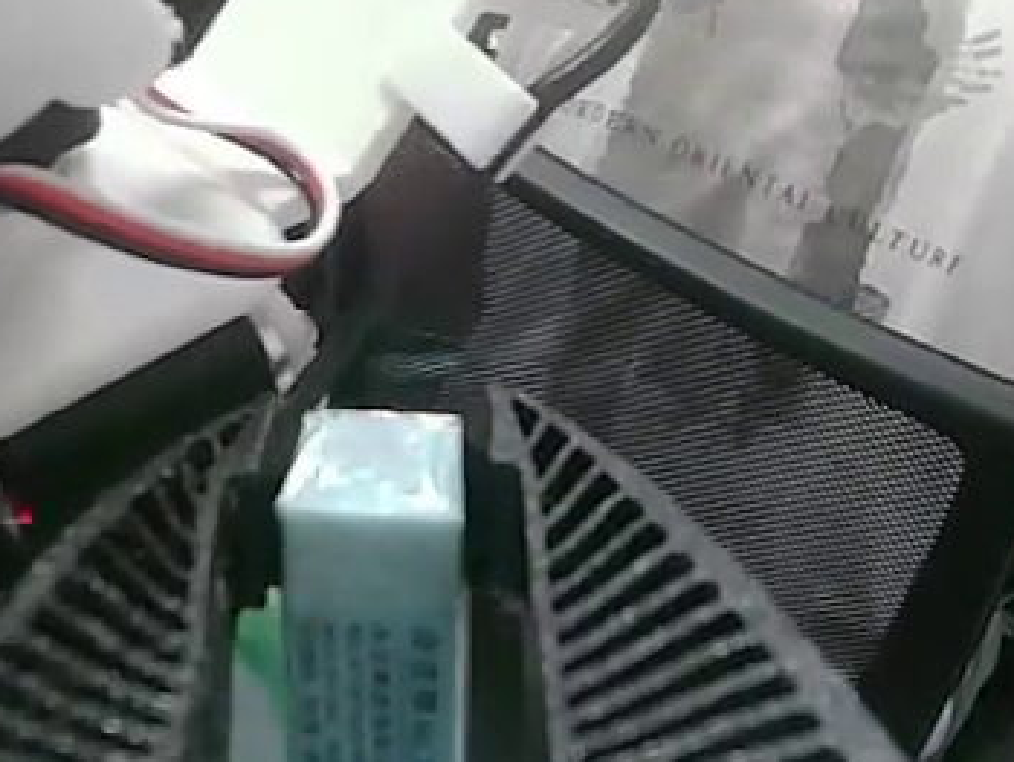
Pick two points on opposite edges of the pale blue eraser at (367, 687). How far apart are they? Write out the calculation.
Real size: about 1.6 cm
Edge pixels: (291, 689), (462, 686)
Apparent size = sqrt((462 - 291)^2 + (689 - 686)^2) = 171 px
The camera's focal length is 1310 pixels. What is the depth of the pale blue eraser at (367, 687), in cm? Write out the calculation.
Depth = focal length * real size / apparent size = 1310 * 1.6 / 171 = 12.3 cm
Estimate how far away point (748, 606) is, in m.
0.10
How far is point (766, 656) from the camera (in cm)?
9.5
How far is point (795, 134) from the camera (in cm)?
78.9
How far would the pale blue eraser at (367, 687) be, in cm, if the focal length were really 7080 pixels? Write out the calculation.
Depth = focal length * real size / apparent size = 7080 * 1.6 / 171 = 66.2 cm
